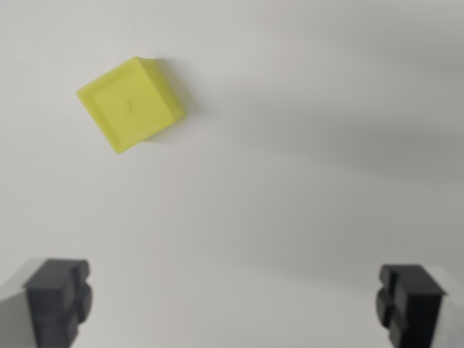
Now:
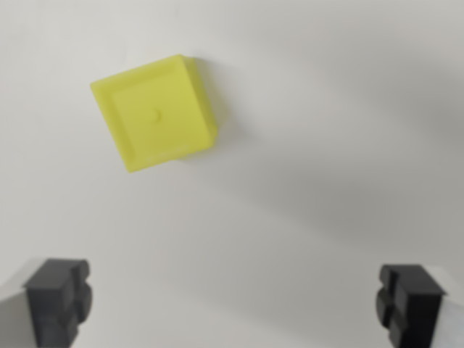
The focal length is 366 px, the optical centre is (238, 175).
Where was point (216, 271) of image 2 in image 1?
[208, 229]
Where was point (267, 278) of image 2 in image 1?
[251, 227]
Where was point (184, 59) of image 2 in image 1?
[141, 60]
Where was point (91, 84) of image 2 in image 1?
[76, 92]
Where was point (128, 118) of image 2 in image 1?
[109, 112]
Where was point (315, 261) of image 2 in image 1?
[287, 206]
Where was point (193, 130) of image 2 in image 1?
[158, 112]
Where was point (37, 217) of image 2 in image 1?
[60, 210]
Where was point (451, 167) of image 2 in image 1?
[380, 107]
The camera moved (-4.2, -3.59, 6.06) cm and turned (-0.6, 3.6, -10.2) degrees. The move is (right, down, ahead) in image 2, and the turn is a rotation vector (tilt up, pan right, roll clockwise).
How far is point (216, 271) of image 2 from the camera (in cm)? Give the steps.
Match in image 1: (208, 229)
Lens distortion: small
With the camera's turn undone = (208, 229) rotated by (0.6, -3.6, 10.2) degrees = (176, 217)
Parallax in y = 217 - 271 = -54 px
Pixels from centre = 217 - 175 = 42 px
Depth = (focal length · move down - pixels from centre · move ahead) / parallax = (366 · (-3.59) - 42 · 6.06) / (-54) = (-1313.94 - 254.52) / (-54) = -1568.46 / (-54) = 29.0 cm
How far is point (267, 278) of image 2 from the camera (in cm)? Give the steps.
Match in image 1: (251, 227)
Lens distortion: small
With the camera's turn undone = (251, 227) rotated by (0.6, -3.6, 10.2) degrees = (219, 223)
Parallax in y = 223 - 278 = -55 px
Pixels from centre = 223 - 175 = 48 px
Depth = (focal length · move down - pixels from centre · move ahead) / parallax = (366 · (-3.59) - 48 · 6.06) / (-55) = (-1313.94 - 290.88) / (-55) = -1604.82 / (-55) = 29.2 cm
